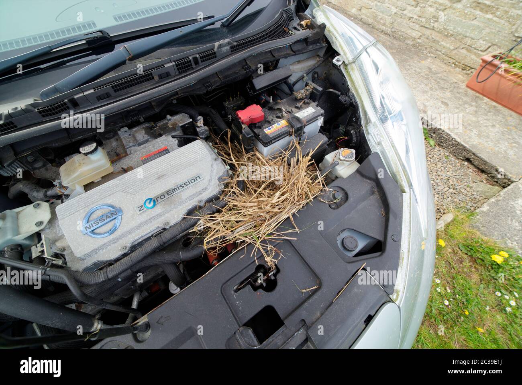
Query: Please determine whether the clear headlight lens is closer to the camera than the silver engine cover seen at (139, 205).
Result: no
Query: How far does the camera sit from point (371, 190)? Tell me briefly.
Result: It's 78.2 cm away.
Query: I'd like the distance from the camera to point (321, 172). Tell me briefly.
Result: I'd estimate 84.6 cm.
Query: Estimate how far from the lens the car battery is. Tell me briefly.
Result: 81.4 cm.
